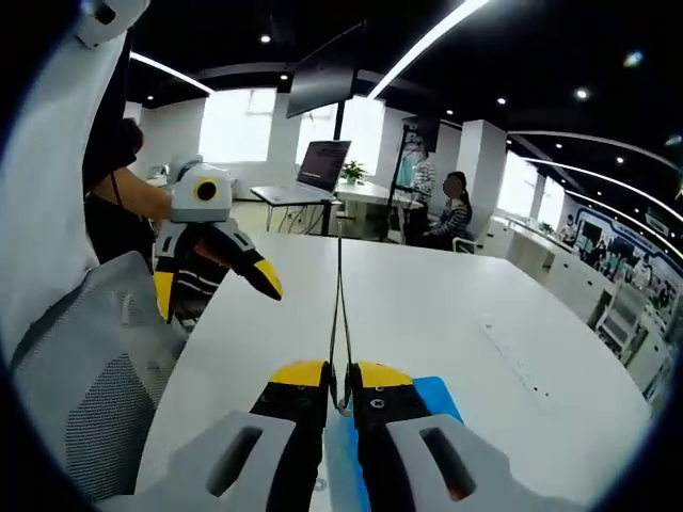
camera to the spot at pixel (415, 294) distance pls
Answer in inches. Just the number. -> 20.6
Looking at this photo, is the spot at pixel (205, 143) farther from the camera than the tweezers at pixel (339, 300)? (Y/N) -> Y
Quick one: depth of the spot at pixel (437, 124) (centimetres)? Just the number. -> 148.5
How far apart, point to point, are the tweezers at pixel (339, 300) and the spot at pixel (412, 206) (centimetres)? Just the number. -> 206.4
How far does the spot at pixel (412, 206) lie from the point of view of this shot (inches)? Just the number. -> 89.4
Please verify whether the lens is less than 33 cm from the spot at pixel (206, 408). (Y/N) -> Y
